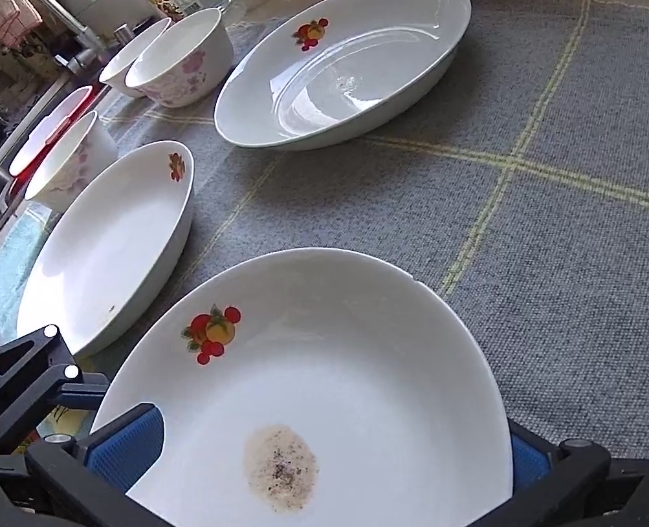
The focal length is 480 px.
Q1. Has the grey mat near <628, 244> got more than 6.6cm of space between it and the camera? Yes or no?
A1. Yes.

Q2. Find the distance between the spot at <26, 315> and the camera. Report lengths in centimetres.
A2. 31.2cm.

Q3. From the grey mat near <628, 244>, how far is the spot at <33, 412> (centimetres)?
A3. 27.0cm.

Q4. does the spot at <81, 271> exceed 20cm in distance from the camera
Yes or no?
A4. Yes.

Q5. What's the depth to the spot at <33, 412> (centimetres)?
A5. 19.1cm.

Q6. the spot at <82, 255> further than 20cm from cam
Yes or no?
A6. Yes.

